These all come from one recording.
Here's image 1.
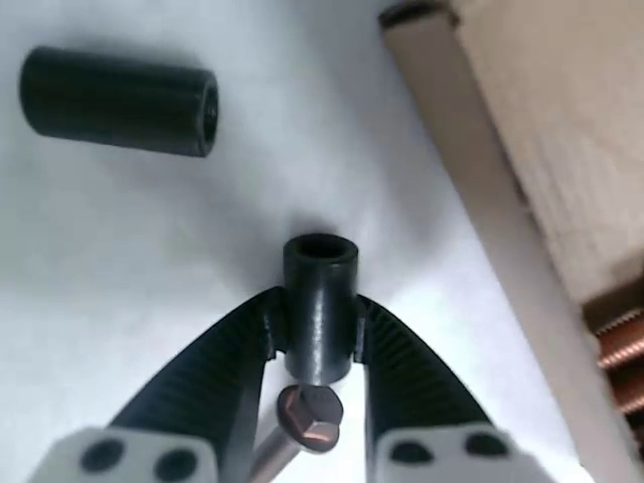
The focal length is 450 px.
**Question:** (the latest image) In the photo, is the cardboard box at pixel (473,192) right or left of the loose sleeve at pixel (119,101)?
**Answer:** right

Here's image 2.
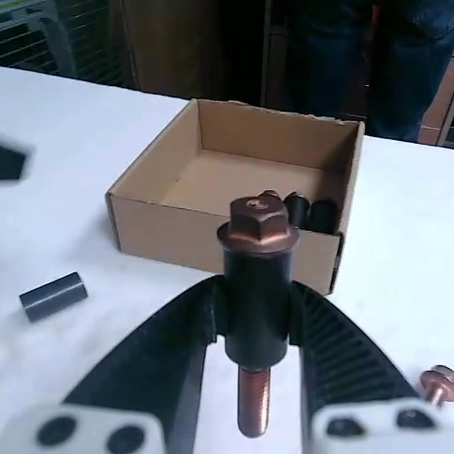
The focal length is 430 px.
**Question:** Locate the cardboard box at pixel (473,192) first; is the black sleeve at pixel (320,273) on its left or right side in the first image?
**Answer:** left

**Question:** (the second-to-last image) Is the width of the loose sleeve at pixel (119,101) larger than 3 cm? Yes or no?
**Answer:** no

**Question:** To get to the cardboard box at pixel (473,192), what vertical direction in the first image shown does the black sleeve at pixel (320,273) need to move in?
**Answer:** up

